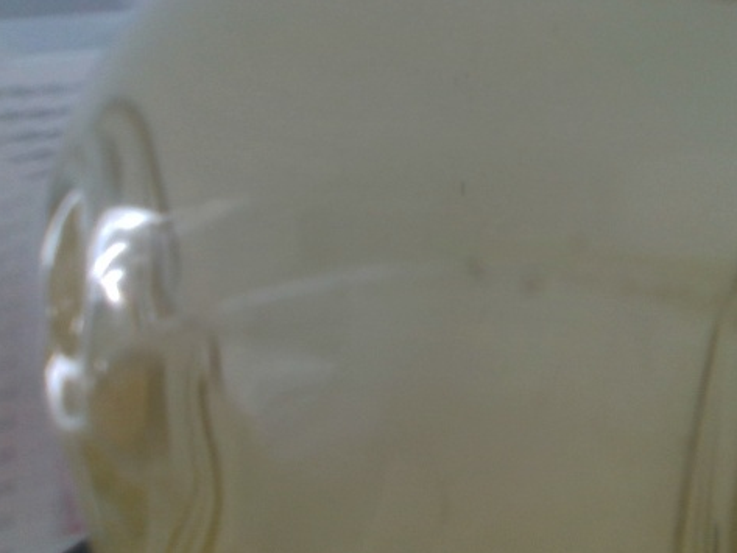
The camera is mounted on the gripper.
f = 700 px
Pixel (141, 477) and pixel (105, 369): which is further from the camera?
pixel (105, 369)
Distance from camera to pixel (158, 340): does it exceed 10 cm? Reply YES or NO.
YES
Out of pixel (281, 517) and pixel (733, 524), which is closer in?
pixel (733, 524)
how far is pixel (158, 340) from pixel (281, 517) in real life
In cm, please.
9.0 cm
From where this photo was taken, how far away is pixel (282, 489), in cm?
21.4 cm
